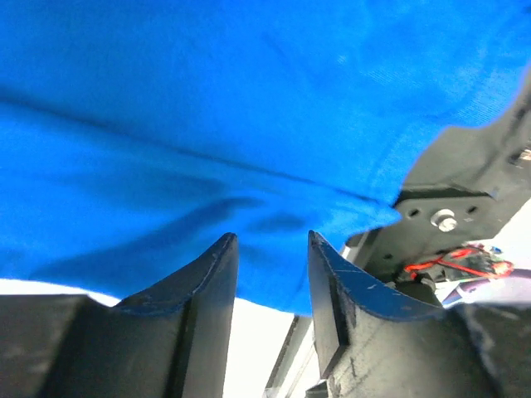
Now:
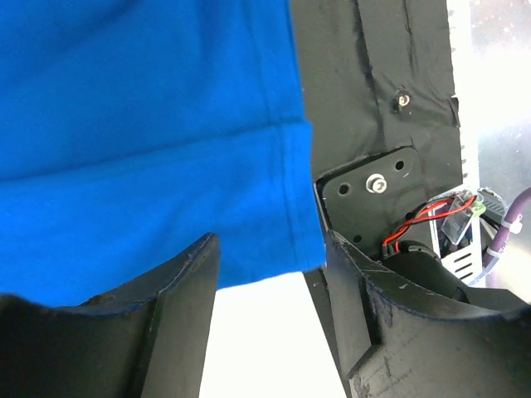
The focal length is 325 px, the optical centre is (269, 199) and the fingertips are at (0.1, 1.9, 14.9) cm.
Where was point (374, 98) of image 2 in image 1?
[505, 139]
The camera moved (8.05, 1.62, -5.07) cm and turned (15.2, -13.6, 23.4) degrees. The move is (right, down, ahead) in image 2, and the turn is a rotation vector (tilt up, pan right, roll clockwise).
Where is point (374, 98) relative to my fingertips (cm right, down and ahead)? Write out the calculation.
Match in image 1: (505, 139)
Lens distortion: small
Without the rotation = (505, 139) rotated by (-15.2, 13.6, -23.4) degrees = (591, 101)
Disparity in x = 591 - 374 = 217 px
Pixels from centre = 591 - 269 = 322 px
Depth = (focal length × move right - pixels from centre × move ahead) / disparity = (325 × 8.05 - 322 × (-5.07)) / 217 = (2616.25 - (-1632.54)) / 217 = 4248.79 / 217 = 19.6 cm
Right of the camera = (x - centre x) × depth / focal length = (374 - 269) × 19.6 / 325 = 6.3 cm
Down from the camera = (y - centre y) × depth / focal length = (98 - 199) × 19.6 / 325 = -6.1 cm
From the fingertips = (right, down, depth) - fingertips = (6.3, -6.1, 19.6) - (0.1, 1.9, 14.9) = (6.2, -8.0, 4.7) cm
Would the fingertips close on that exact spot? no
